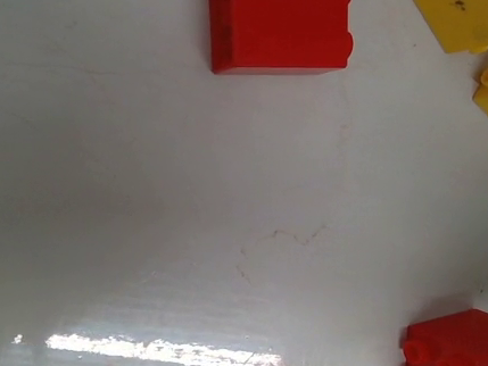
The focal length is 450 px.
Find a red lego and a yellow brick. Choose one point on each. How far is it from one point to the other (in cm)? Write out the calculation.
Red lego: at (278, 11), depth ≈ 12.3 cm
Yellow brick: at (477, 6), depth ≈ 14.2 cm
Gap in the image plane ≈ 6.9 cm
Depth gap = 14.2 - 12.3 = 1.9 cm
Distance = sqrt(gap in the image plane^2 + depth gap^2) = sqrt(6.9^2 + 1.9^2) = 7.2 cm
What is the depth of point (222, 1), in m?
0.12
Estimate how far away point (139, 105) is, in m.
0.13
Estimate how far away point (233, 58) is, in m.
0.12
